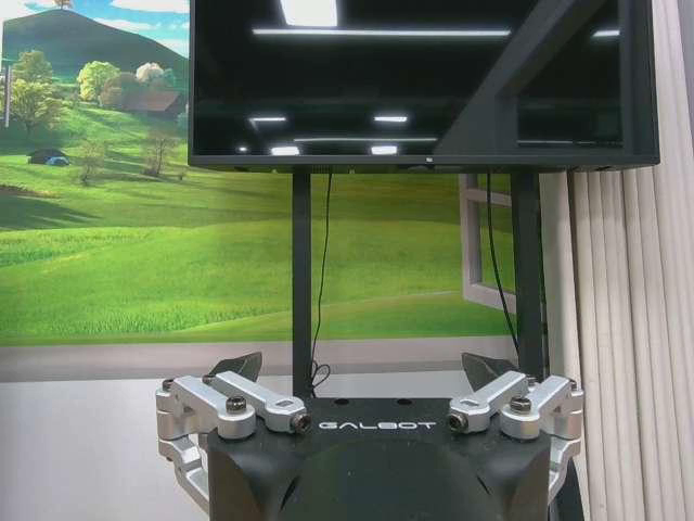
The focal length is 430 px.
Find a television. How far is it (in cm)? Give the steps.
Pixel: (360, 84)
Edge pixels: (191, 85), (654, 85)
Apparent size = 654 - 191 = 463 px
Real size ≈ 96.0 cm
Distance = focal length · real size / apparent size = 430 · 96.0 / 463 = 89.2 cm
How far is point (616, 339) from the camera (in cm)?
96.2
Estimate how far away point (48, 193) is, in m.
1.042
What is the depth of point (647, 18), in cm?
89.3
